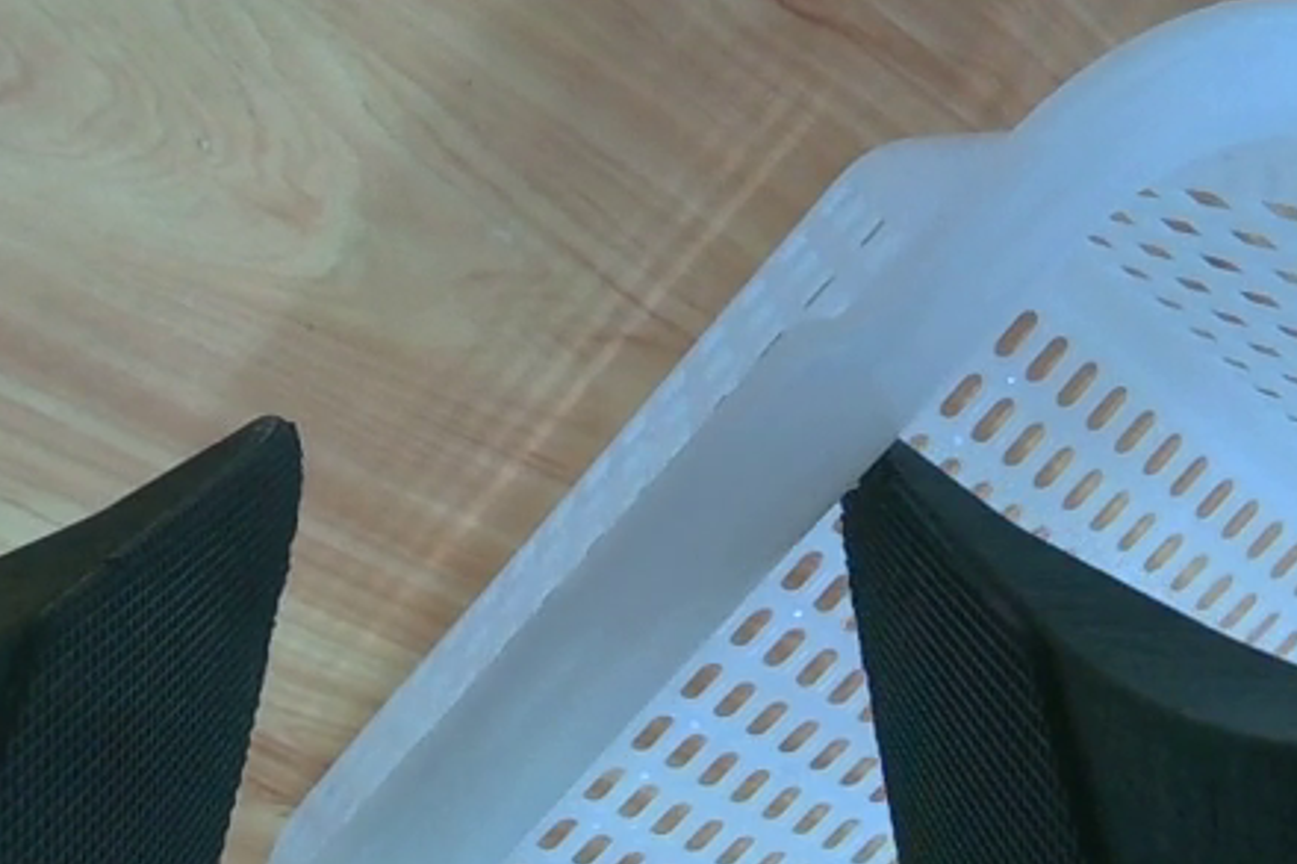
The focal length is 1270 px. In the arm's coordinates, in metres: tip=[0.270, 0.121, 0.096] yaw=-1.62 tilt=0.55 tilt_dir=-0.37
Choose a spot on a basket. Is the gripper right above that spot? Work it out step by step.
Basket: at (1274, 316)
Going straight down, the gripper lands at: (566, 445)
Offset right in the image ≈ 0.119 m
Offset up in the image ≈ -0.006 m, ignoring height (the point only appears above the landing spot because of the viewpoint)
Image right, in the arm's axes = (cos(yaw), sin(yaw)) = (cos(-1.62), sin(-1.62)) = (-0.049, -0.999)
Image up, in the arm's axes = (-sin(yaw), cos(yaw)) = (0.999, -0.049)
Move = offset right * image right + offset up * image up = 0.119 * (-0.049, -0.999) + (-0.006) * (0.999, -0.049) = (-0.012, -0.119) m
Goal = tip + move = (0.270, 0.121) + (-0.012, -0.119) = (0.258, 0.002) m
Distance to move = sqrt((-0.012)^2 + (-0.119)^2) = 0.120 m
Lined up (within 0.02 m)? 0.120 >= 0.02, so no
